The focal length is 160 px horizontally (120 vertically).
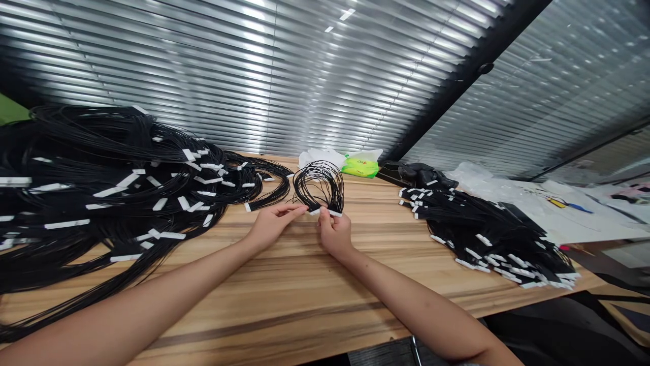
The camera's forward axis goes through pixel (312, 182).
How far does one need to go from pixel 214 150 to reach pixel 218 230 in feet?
0.831

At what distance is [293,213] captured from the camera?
283 mm

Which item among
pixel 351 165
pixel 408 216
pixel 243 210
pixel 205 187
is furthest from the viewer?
pixel 351 165

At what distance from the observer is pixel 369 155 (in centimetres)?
56.6

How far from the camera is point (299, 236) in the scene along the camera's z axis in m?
0.330

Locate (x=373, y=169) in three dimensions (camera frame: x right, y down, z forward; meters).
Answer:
(0.219, -0.061, 0.577)

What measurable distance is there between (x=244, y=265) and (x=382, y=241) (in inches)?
11.69

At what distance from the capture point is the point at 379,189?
1.837 feet

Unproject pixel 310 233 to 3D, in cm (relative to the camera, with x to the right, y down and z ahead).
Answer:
(-0.5, 14.6, 34.1)

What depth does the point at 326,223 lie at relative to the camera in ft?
0.927

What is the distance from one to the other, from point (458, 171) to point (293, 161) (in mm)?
797

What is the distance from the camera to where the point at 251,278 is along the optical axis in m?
0.247

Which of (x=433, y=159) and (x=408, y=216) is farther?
(x=433, y=159)

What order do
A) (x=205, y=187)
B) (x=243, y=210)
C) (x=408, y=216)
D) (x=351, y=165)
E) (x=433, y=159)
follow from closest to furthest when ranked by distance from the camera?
(x=205, y=187)
(x=243, y=210)
(x=408, y=216)
(x=351, y=165)
(x=433, y=159)

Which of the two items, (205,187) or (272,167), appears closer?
(205,187)

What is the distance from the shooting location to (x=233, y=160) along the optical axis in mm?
480

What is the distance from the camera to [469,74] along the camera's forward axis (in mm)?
448

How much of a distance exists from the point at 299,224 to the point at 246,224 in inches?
4.42

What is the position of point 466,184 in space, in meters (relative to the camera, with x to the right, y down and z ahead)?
(0.701, 0.014, 0.727)

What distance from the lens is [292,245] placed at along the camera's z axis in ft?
1.024

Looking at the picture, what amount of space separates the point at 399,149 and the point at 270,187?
58.0cm

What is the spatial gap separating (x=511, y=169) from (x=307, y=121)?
1.619 m

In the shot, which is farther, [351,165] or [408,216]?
[351,165]
